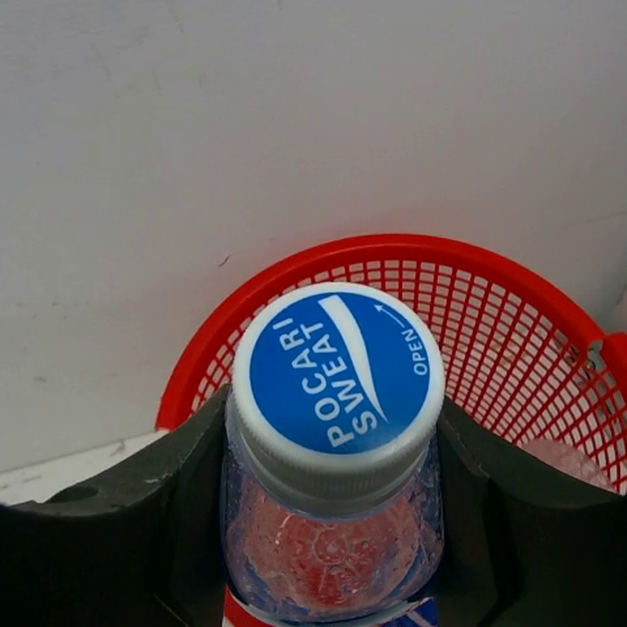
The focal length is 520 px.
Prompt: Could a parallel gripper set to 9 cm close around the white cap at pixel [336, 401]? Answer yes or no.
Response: yes

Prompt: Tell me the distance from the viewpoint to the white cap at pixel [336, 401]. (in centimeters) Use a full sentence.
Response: The white cap at pixel [336, 401] is at a depth of 8.7 cm.

